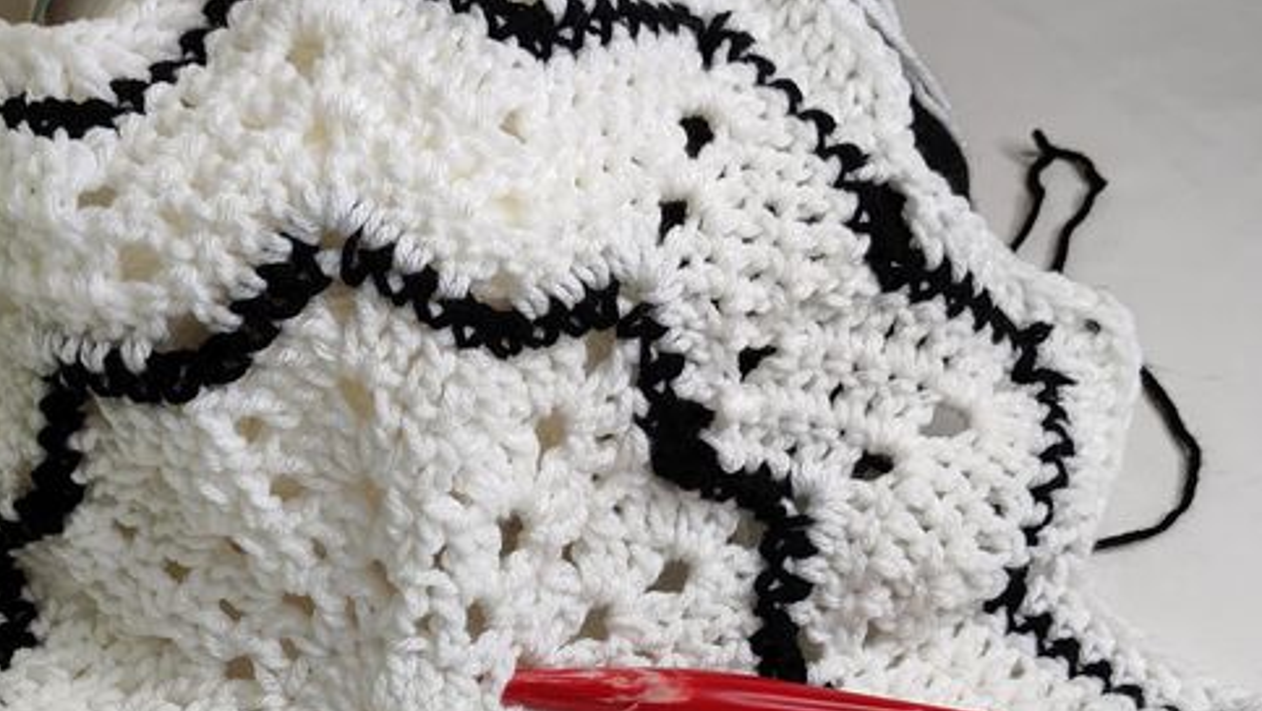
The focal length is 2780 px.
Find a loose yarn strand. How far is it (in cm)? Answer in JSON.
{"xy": [1148, 375], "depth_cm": 71.6}
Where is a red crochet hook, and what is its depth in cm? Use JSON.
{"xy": [740, 707], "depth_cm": 62.8}
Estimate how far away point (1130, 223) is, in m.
0.765
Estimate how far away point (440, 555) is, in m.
0.616
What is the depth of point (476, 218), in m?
0.600
